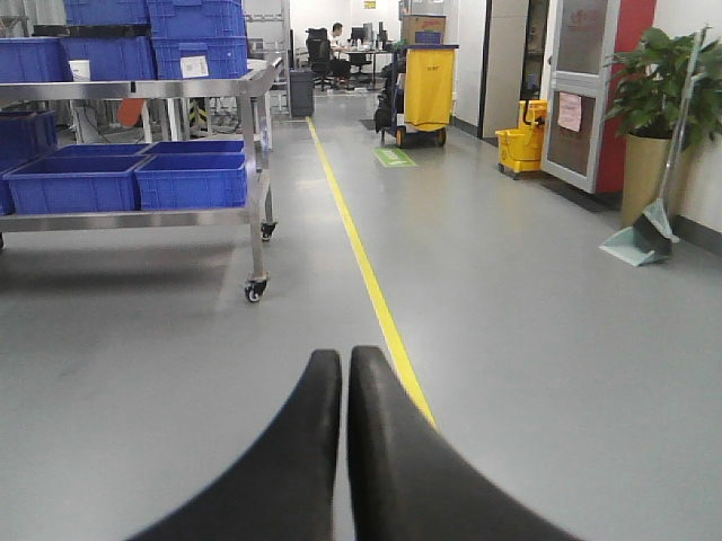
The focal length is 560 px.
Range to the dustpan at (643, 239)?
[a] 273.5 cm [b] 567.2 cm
a
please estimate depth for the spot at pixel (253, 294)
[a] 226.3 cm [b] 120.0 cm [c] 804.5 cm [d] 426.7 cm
a
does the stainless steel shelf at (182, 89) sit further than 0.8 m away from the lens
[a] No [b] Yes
b
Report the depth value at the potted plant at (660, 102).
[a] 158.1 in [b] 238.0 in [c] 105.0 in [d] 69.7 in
c
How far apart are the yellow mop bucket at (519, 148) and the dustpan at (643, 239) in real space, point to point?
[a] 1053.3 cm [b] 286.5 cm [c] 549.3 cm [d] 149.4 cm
d
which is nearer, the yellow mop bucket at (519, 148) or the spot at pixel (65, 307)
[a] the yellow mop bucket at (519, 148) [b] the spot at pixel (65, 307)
b
